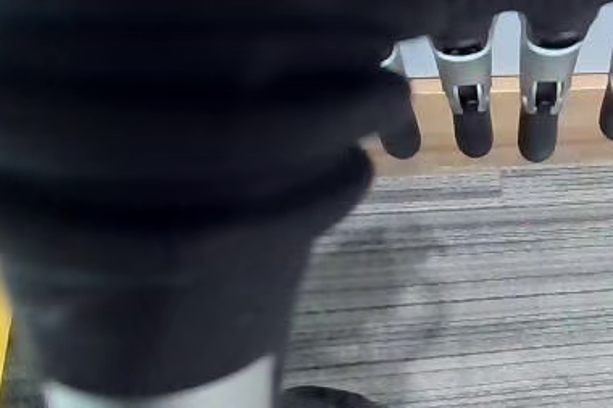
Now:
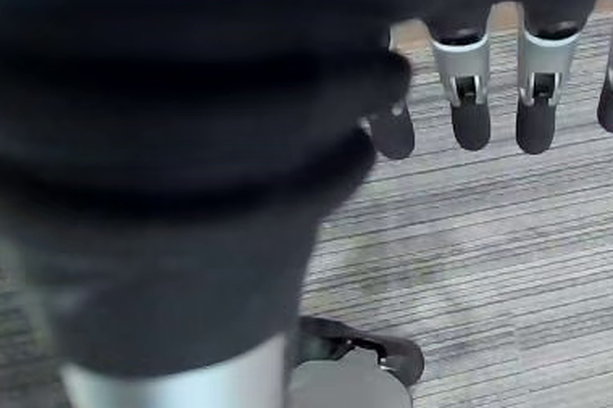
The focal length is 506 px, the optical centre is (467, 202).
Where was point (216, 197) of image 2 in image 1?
on the gripper
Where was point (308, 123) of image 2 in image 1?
on the gripper
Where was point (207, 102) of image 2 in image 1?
on the gripper
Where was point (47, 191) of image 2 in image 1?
on the gripper
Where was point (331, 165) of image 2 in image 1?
on the gripper
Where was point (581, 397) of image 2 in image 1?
out of view
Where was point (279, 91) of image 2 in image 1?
on the gripper
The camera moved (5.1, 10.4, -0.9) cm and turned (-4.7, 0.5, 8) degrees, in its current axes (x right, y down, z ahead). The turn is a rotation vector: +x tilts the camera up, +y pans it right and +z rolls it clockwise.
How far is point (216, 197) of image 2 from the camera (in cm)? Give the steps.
In image 1: it moves with the camera, so can't triangulate
Estimated depth ~ 5.7 cm
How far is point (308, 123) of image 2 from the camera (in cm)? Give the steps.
In image 1: it moves with the camera, so can't triangulate
Estimated depth ~ 5.9 cm
